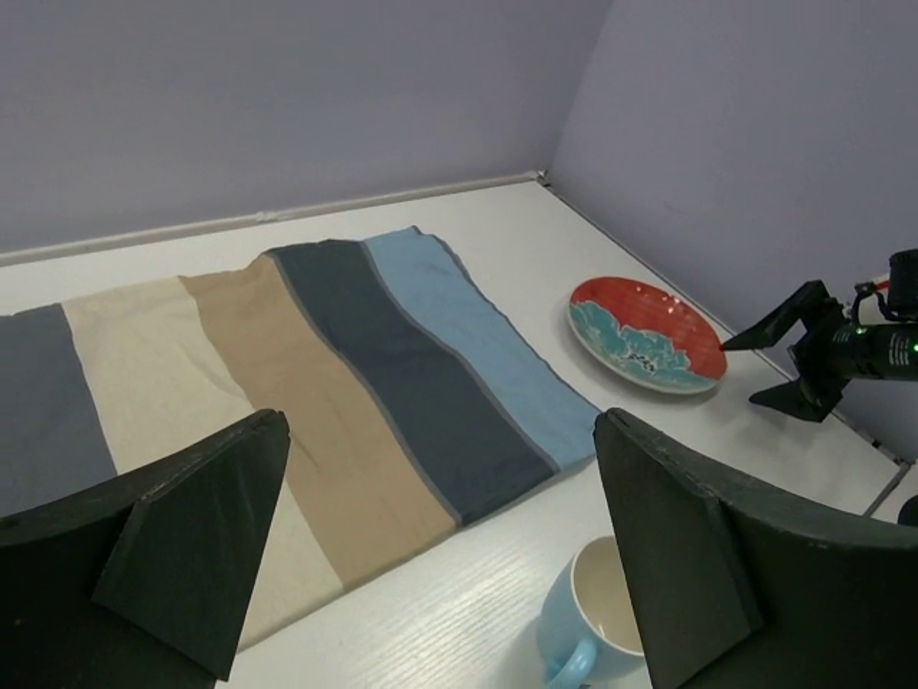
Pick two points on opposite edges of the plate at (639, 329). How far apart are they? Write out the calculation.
Physical span ≈ 21.3 cm
Edge pixels: (570, 297), (724, 374)
Apparent span = √((724 - 570)² + (374 - 297)²) = 172 px
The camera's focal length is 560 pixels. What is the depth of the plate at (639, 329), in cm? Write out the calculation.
Distance = focal length · physical span / apparent span = 560 · 21.3 / 172 = 69.3 cm
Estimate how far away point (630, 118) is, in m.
0.913
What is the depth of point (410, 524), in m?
0.474
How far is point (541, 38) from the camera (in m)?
0.850
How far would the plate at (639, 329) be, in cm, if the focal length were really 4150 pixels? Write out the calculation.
Distance = focal length · physical span / apparent span = 4150 · 21.3 / 172 = 513.9 cm
